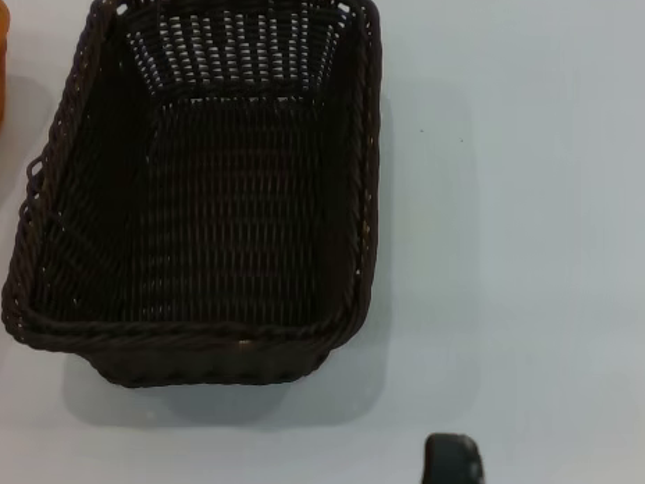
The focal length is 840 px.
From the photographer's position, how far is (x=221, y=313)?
1.753ft

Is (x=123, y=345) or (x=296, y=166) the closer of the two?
(x=123, y=345)

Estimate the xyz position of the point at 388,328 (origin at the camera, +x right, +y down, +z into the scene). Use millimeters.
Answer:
(42, 55, 530)

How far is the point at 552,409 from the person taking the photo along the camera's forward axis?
1.613ft

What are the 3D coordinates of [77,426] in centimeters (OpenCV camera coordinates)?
(-14.5, 10.9, 50.8)

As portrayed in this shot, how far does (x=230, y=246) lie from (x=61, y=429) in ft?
0.501

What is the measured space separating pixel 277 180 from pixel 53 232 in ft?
0.554

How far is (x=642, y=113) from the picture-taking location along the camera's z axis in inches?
24.40

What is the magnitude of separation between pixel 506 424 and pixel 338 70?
0.273m

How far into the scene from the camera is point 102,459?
19.47 inches

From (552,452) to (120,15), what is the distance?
0.397 meters

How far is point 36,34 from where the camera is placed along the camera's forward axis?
708 millimetres

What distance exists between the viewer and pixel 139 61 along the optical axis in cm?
61.7

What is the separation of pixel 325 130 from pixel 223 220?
10.3 centimetres

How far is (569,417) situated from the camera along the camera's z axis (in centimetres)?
48.8

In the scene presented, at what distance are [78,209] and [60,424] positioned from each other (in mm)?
128

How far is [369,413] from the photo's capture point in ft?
1.635

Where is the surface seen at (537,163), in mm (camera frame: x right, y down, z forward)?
(153, -56, 599)

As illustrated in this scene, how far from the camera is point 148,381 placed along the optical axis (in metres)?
0.505
